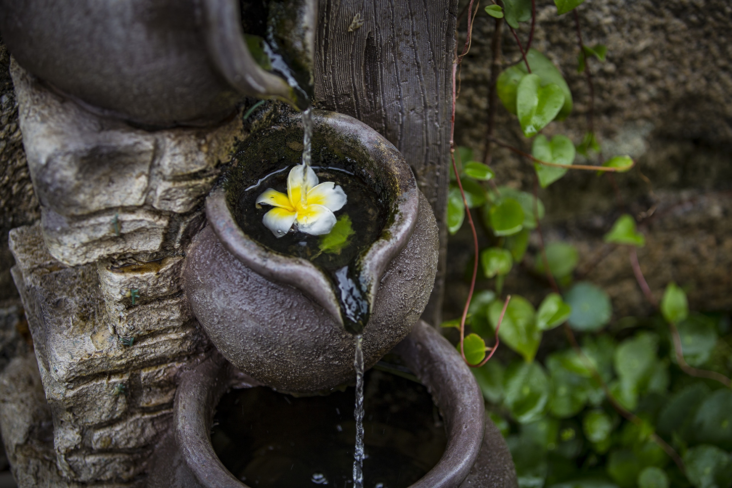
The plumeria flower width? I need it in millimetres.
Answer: about 68 millimetres
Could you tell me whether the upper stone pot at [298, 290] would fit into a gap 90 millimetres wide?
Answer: no
